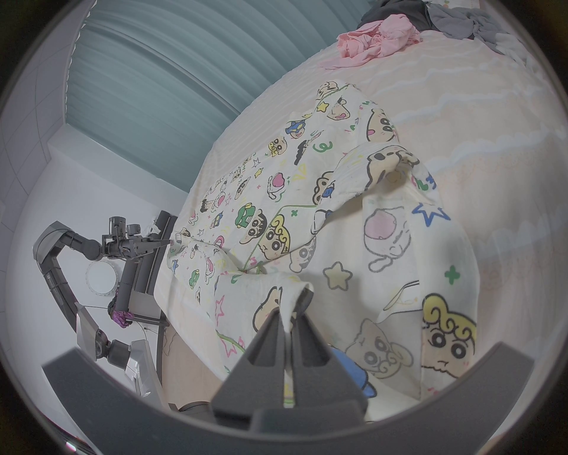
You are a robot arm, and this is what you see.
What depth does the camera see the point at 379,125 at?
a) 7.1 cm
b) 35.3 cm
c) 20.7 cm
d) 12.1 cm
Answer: d
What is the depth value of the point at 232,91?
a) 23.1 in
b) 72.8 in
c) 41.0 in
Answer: c
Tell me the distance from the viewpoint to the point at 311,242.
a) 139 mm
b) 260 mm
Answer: a
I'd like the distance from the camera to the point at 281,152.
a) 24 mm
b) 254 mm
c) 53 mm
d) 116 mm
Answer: b
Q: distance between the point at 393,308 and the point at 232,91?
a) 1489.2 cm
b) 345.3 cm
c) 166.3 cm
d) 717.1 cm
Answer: c
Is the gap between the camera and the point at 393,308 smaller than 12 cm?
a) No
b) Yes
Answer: b
